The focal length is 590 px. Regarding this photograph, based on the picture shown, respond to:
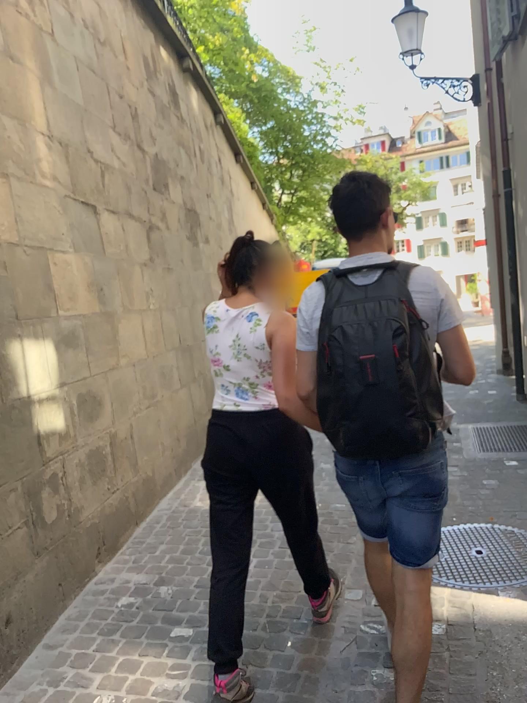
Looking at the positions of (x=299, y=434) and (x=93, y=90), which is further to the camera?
(x=93, y=90)

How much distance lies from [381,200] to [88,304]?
7.02 ft

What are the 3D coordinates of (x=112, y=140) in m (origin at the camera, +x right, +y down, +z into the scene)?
(-1.09, -1.50, 4.23)

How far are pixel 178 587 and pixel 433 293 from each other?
2002 mm

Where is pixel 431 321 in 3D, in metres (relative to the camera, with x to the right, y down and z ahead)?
(0.48, -0.08, 1.71)

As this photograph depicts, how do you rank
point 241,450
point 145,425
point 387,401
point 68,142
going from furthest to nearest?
1. point 145,425
2. point 68,142
3. point 241,450
4. point 387,401

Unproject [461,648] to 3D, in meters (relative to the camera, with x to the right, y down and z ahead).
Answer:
(0.75, 1.14, 2.26)

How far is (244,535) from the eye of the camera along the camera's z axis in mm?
2131

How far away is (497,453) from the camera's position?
4516 mm

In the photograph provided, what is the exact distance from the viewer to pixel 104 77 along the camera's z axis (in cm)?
429

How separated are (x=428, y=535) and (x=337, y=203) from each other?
1.04 metres

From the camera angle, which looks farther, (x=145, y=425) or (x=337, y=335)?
(x=145, y=425)

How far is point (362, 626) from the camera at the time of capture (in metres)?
2.50

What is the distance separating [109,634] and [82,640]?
0.38ft

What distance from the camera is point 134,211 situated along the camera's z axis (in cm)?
445

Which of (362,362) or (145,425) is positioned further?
(145,425)

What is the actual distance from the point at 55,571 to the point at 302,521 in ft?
4.21

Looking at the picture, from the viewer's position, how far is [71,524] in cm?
295

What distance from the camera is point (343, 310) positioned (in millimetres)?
1643

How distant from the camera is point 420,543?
175cm

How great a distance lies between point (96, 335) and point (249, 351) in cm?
172

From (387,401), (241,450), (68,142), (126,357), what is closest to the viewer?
(387,401)

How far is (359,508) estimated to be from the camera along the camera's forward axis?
1.91 meters
